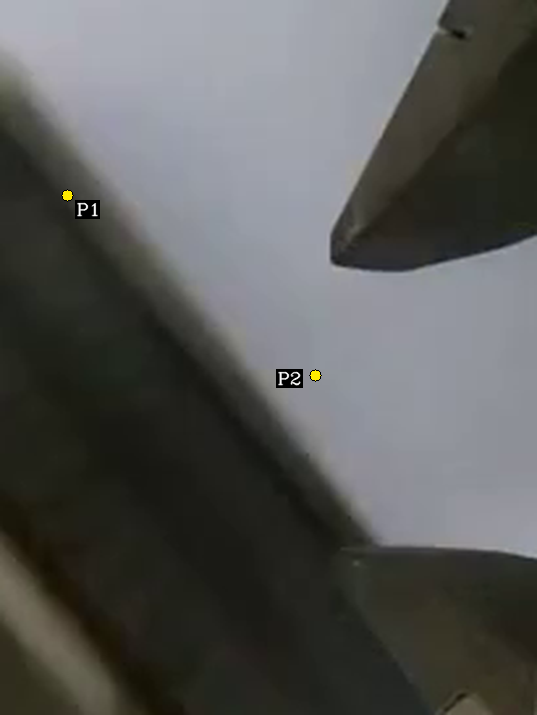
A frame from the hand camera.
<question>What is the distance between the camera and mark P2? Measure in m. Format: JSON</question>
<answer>{"answer_m": 0.151}</answer>
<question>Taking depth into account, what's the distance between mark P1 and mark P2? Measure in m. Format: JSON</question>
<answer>{"answer_m": 0.054}</answer>
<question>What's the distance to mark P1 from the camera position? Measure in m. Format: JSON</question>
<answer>{"answer_m": 0.153}</answer>
